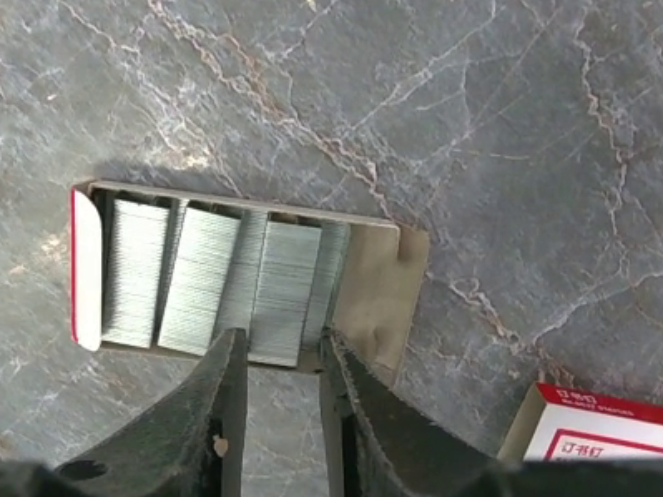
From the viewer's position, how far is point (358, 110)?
0.141 metres

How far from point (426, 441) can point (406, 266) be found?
0.069 meters

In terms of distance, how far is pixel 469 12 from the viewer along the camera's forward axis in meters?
0.135

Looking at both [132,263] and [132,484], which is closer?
[132,484]

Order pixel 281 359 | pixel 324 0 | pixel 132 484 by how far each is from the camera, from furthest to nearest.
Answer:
pixel 281 359 → pixel 324 0 → pixel 132 484

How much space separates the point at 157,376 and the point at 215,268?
40 millimetres

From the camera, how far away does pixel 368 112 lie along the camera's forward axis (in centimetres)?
14.1

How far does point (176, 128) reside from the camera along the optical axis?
0.462ft

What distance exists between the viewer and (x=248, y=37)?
0.441ft

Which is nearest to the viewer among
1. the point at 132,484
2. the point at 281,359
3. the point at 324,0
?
the point at 132,484

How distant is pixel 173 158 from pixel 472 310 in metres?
0.080

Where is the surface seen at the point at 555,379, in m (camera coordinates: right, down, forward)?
(0.058, 0.034, 0.170)

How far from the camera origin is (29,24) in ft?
0.429

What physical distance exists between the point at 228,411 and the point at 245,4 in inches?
3.19

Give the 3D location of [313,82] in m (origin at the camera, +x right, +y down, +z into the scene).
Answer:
(-0.004, -0.035, 0.139)

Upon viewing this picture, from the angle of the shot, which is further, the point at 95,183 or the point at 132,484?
the point at 95,183

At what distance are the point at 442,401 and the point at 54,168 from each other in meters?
0.112

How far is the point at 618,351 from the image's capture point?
0.550ft

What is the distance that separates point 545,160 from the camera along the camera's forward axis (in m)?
0.148

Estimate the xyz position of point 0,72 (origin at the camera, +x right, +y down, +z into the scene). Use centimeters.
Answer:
(-7.0, -3.7, 13.4)

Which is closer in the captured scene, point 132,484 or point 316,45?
point 132,484

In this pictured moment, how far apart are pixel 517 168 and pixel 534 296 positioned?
0.033 meters

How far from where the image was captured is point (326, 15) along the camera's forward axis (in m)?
0.134
